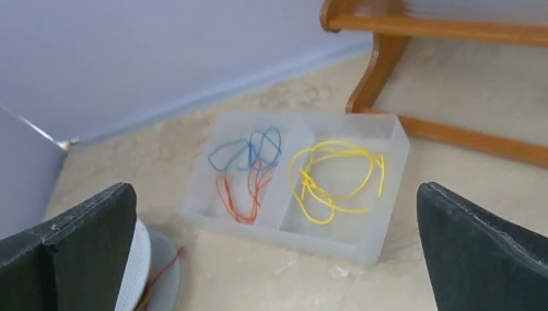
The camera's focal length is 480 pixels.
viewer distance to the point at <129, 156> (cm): 89
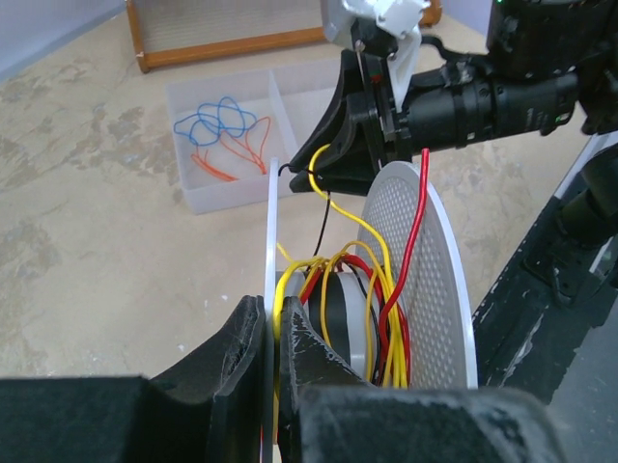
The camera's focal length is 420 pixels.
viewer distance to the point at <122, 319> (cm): 45
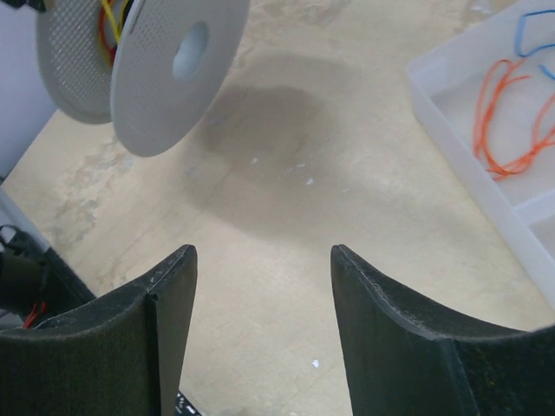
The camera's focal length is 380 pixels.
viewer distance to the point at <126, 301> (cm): 9
